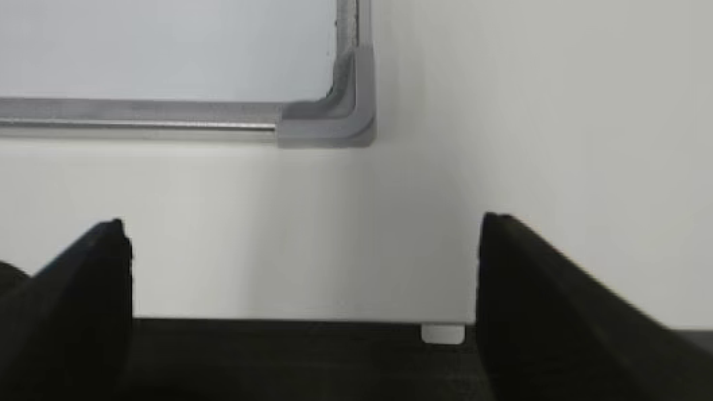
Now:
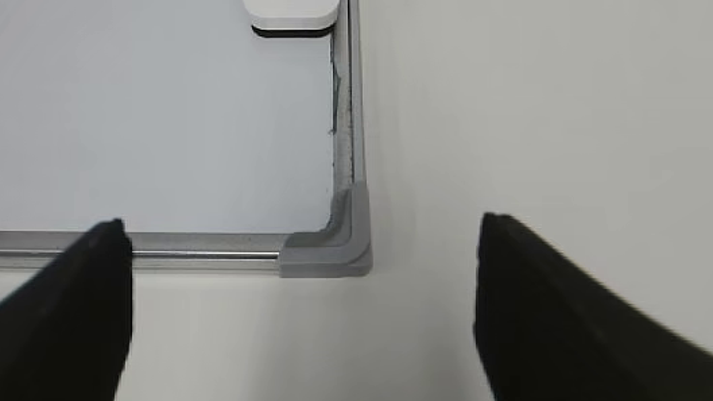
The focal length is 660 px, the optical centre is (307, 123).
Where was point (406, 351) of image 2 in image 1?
[408, 226]
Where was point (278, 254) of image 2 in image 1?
[275, 126]
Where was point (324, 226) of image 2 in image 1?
[324, 94]
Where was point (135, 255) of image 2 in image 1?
[121, 125]
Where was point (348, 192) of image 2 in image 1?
[351, 56]
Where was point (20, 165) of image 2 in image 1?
out of view
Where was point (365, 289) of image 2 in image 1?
[368, 164]
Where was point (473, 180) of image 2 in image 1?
[491, 40]
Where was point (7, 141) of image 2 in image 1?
out of view
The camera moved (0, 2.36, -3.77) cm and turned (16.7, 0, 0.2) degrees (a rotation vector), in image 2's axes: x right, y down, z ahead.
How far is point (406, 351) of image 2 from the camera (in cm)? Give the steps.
In image 1: (408, 226)
Lens distortion: small
Without the rotation = (408, 226) rotated by (-16.7, 0, -0.2) degrees = (418, 438)
Shift in y = 438 - 351 = 87 px
Pixels from centre = 438 - 123 = 315 px
Depth = (focal length * move down - pixels from centre * move ahead) / shift = (660 * 2.36 - 315 * (-3.77)) / 87 = (1557.6 - (-1187.55)) / 87 = 2745.15 / 87 = 31.6 cm
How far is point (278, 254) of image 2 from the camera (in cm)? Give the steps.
In image 1: (275, 126)
Lens distortion: small
Without the rotation = (275, 126) rotated by (-16.7, 0, -0.2) degrees = (274, 324)
Shift in y = 324 - 254 = 70 px
Pixels from centre = 324 - 123 = 201 px
Depth = (focal length * move down - pixels from centre * move ahead) / shift = (660 * 2.36 - 201 * (-3.77)) / 70 = (1557.6 - (-757.77)) / 70 = 2315.37 / 70 = 33.1 cm
